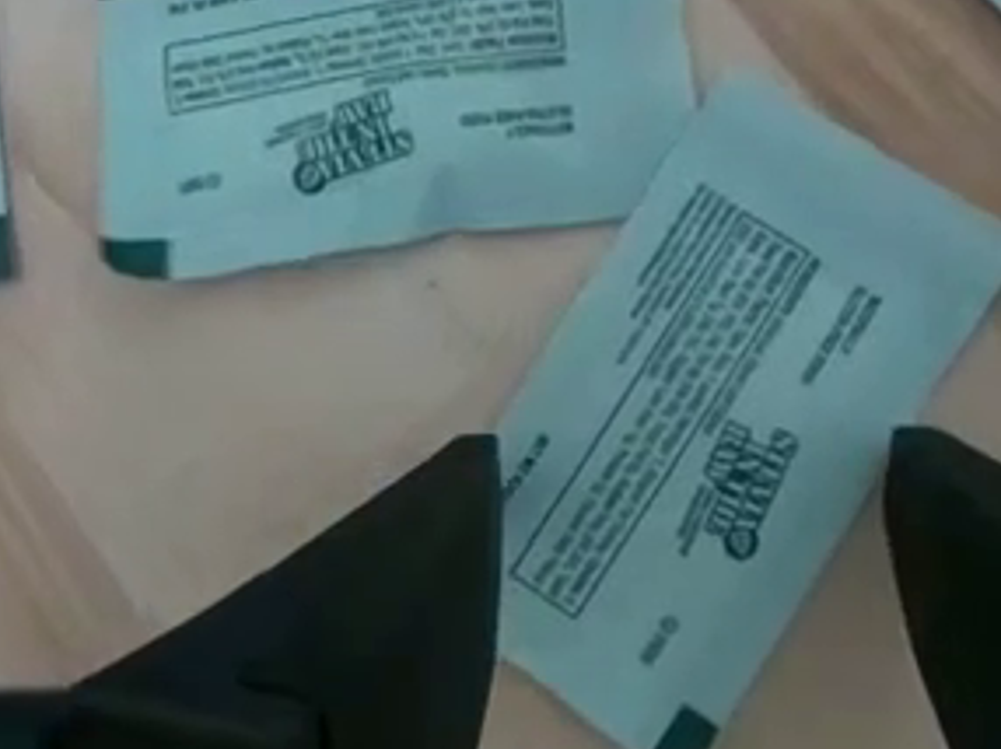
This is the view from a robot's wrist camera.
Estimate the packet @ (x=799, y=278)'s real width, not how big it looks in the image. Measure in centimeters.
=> 3.4 cm
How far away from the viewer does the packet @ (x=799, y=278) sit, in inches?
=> That's 4.4 in.
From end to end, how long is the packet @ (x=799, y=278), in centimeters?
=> 6.2 cm, roughly.
